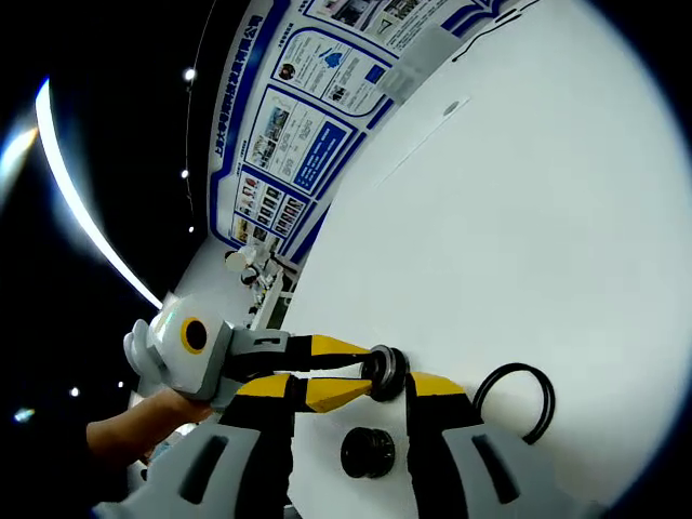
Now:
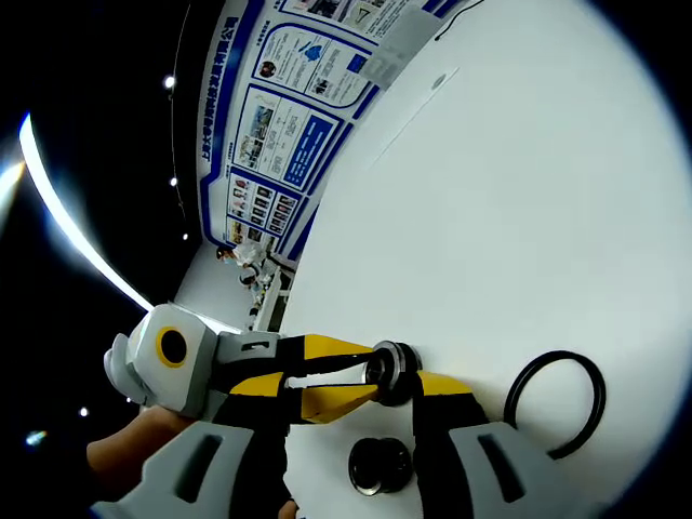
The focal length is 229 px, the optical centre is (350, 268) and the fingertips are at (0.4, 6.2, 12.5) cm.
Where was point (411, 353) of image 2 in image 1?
[401, 357]
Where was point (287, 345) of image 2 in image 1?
[295, 342]
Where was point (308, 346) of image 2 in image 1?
[315, 344]
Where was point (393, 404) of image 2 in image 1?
[383, 400]
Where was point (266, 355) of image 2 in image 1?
[277, 349]
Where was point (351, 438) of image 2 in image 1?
[345, 427]
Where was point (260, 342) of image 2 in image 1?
[271, 338]
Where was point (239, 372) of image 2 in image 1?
[251, 363]
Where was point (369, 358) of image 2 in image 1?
[365, 358]
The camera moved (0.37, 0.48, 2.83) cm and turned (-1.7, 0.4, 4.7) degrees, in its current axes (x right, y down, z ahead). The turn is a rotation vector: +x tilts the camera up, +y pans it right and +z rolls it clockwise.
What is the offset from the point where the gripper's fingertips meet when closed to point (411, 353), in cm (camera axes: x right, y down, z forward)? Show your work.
Match in image 1: (401, 357)
Lens distortion: small
Corrected for the turn = (401, 357) rotated by (1.7, -0.4, -4.7) degrees = (406, 345)
Shift in y = 345 - 353 = -8 px, too small to triangulate
Depth by eye ≈ 13.1 cm
Right of the camera ≈ 3.8 cm
Down from the camera ≈ 5.3 cm
Offset = (right, down, depth) - fingertips = (3.8, 5.3, 13.1) - (0.4, 6.2, 12.5) = (3.4, -0.9, 0.6) cm
Between the fingers? maybe
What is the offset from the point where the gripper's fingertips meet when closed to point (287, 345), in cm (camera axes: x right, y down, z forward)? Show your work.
Match in image 1: (295, 342)
Lens distortion: too large to triangulate
Depth by eye ≈ 15.5 cm
Right of the camera ≈ -4.6 cm
Down from the camera ≈ 5.6 cm
Offset = (right, down, depth) - fingertips = (-4.6, 5.6, 15.5) - (0.4, 6.2, 12.5) = (-5.0, -0.6, 3.0) cm
Between the fingers? no
